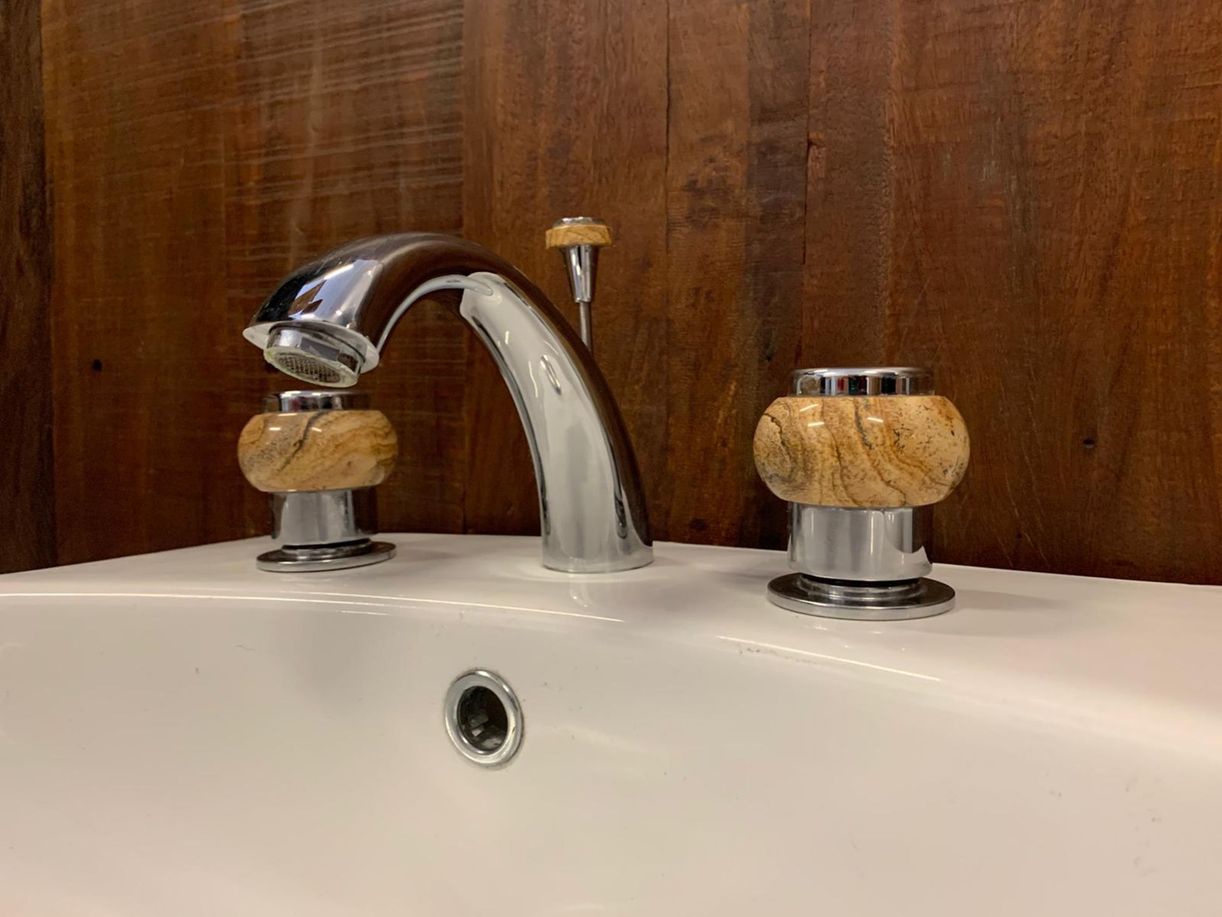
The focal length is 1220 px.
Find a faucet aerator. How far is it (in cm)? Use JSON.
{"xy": [313, 356], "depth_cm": 30.2}
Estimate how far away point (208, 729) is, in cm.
40.2
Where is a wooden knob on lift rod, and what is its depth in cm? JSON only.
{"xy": [580, 262], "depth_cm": 43.5}
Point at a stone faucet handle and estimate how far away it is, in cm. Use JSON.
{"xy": [862, 489], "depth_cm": 33.6}
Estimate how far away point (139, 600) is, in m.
0.406
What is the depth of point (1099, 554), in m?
0.411
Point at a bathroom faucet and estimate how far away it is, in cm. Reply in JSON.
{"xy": [526, 353], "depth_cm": 40.9}
